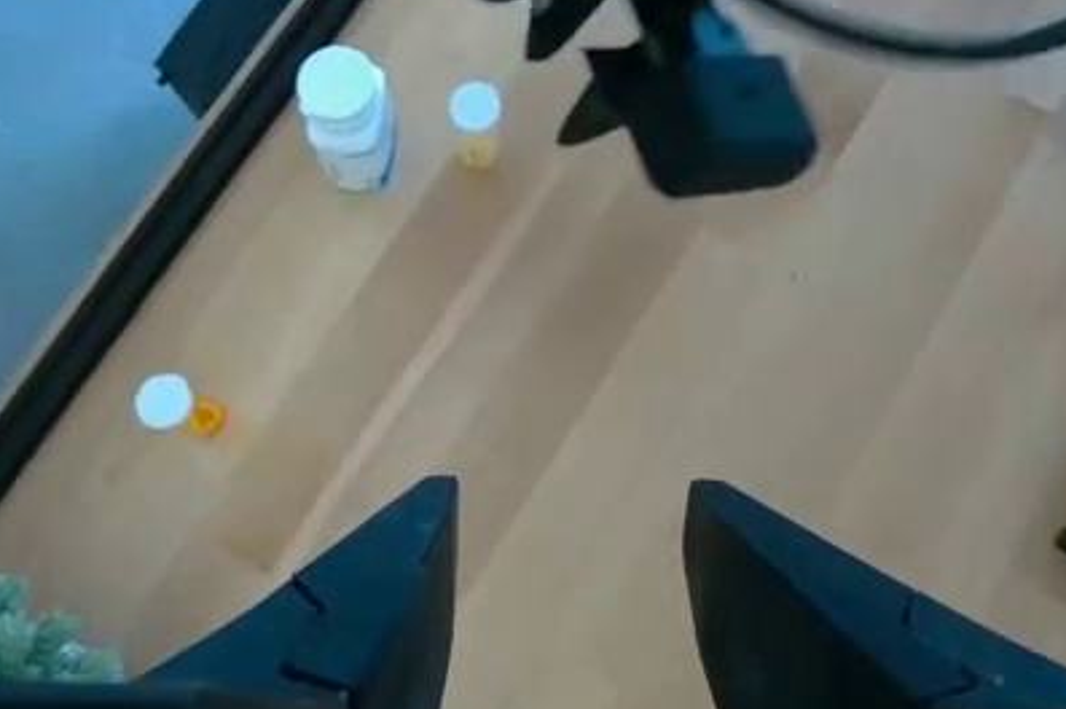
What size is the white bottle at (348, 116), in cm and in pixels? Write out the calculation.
Physical size ≈ 8.0 cm
Edges: (329, 46), (368, 189)
Apparent size = √((368 - 329)² + (189 - 46)²) = 148 px
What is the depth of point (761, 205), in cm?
49.4
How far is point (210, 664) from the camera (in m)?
0.061
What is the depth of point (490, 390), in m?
0.479
